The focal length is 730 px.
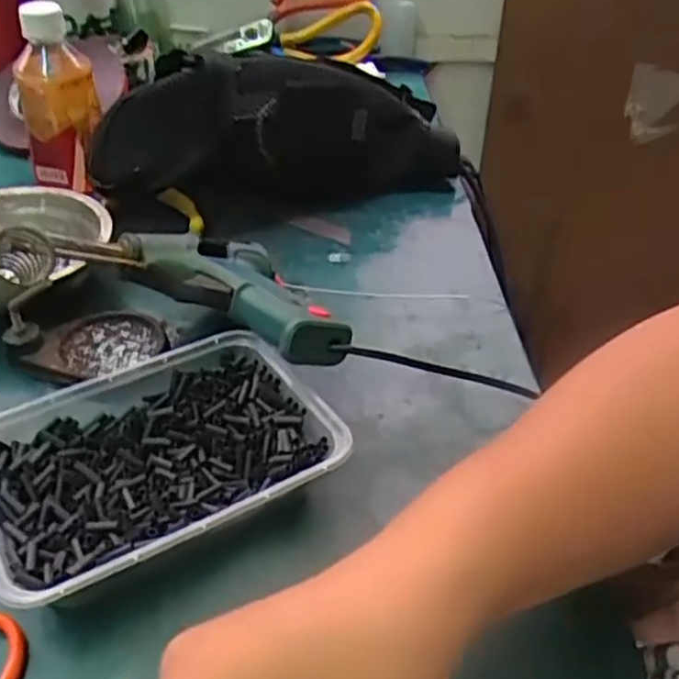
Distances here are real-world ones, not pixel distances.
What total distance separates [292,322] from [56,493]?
13.7 centimetres

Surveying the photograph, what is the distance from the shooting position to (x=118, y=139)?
19.29 inches

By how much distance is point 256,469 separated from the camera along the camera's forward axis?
1.141 ft

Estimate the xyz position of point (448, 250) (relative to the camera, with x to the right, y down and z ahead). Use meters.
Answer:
(0.077, -0.063, 0.523)

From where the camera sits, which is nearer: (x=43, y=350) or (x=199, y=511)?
(x=199, y=511)

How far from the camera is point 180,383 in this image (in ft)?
1.25

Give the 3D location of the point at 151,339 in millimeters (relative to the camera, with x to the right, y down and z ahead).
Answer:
(-114, 0, 440)

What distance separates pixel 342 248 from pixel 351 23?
0.900 ft

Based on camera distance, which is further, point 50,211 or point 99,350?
point 50,211

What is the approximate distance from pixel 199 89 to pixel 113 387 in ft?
0.74

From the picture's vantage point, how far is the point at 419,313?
0.47m

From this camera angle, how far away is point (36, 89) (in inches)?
20.91

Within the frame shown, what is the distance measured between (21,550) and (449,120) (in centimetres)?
65.8

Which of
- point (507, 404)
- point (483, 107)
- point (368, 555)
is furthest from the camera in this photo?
point (483, 107)

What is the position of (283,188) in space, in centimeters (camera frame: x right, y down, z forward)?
(-4.4, -11.6, 56.5)

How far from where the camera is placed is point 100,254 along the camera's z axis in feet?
1.33

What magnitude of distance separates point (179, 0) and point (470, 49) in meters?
0.39

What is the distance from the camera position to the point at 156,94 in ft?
1.57

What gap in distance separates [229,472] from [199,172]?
0.843 ft

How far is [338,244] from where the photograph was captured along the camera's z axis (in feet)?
1.73

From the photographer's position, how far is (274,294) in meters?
0.39

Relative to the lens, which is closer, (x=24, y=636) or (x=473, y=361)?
(x=24, y=636)

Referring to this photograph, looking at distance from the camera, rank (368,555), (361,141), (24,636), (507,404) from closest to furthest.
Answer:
(368,555) → (24,636) → (507,404) → (361,141)
